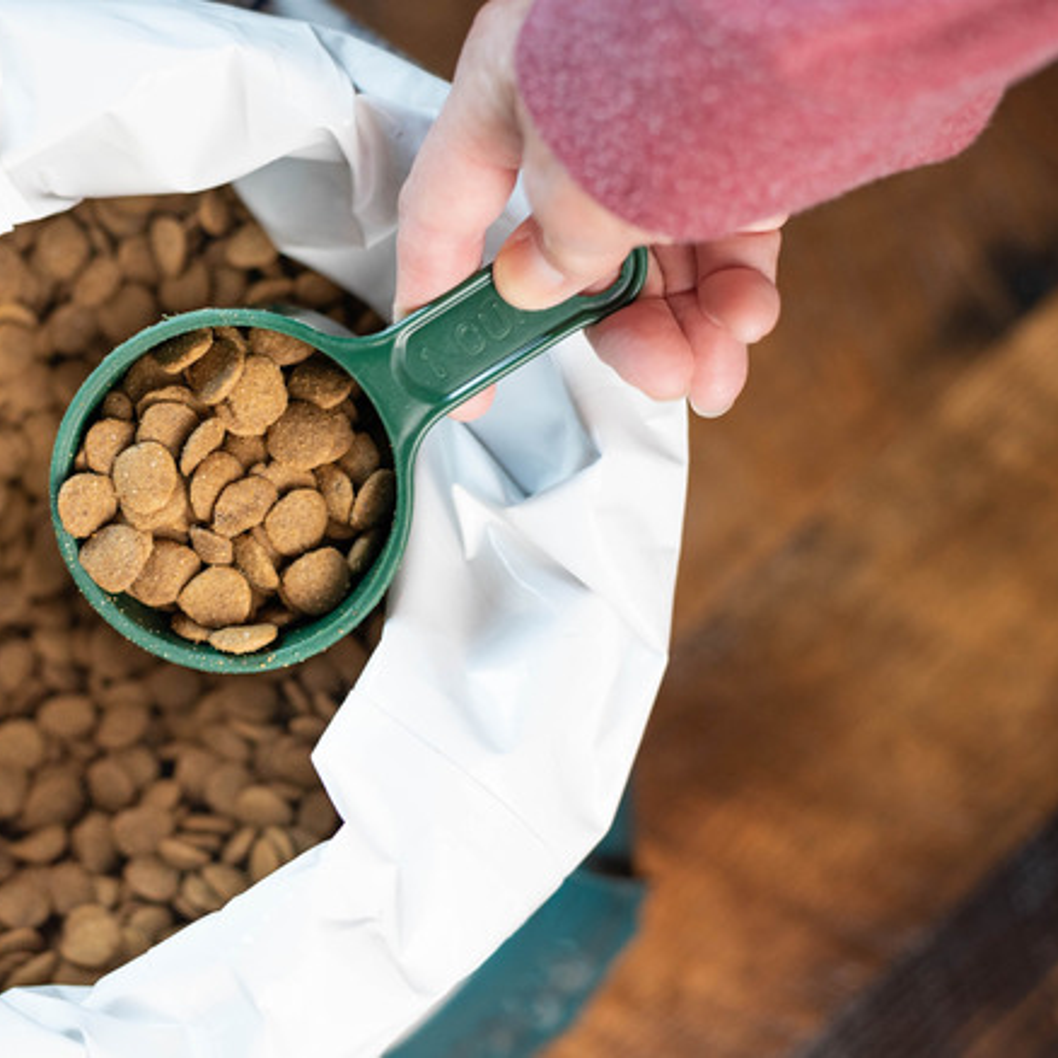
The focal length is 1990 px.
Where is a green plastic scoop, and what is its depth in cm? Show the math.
Location: (392, 390)
Endpoints: (88, 597), (643, 250)
Size in the image = sqrt((643 - 88)^2 + (597 - 250)^2) = 655 px
True size: about 14.9 cm
Distance = focal length * true size / size in the image = 1990 * 14.9 / 655 = 45.3 cm
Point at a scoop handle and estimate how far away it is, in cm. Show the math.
Location: (479, 344)
Endpoints: (368, 390), (646, 269)
Size in the image = sqrt((646 - 368)^2 + (390 - 269)^2) = 303 px
True size: about 6.7 cm
Distance = focal length * true size / size in the image = 1990 * 6.7 / 303 = 44.0 cm
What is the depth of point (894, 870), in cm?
60.7
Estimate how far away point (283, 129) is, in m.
0.461
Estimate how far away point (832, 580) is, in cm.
59.6
